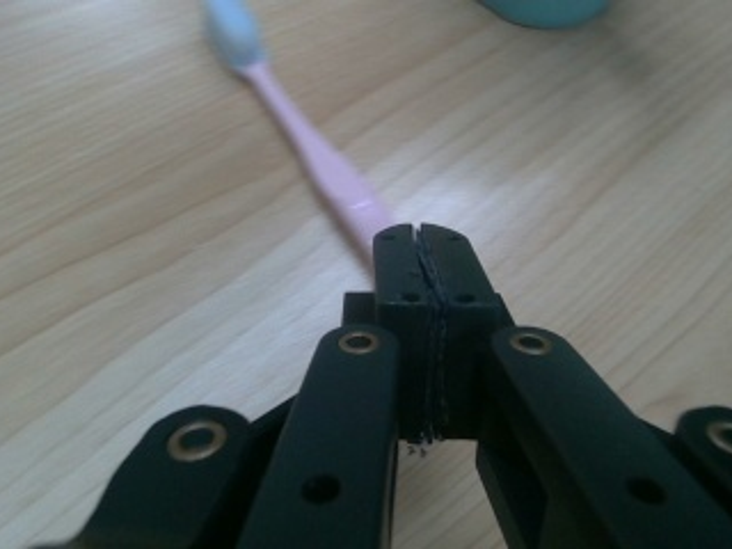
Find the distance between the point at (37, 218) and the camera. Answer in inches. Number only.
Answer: 5.3
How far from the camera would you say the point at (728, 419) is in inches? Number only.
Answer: 2.4
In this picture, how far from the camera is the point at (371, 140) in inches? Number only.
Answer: 6.2
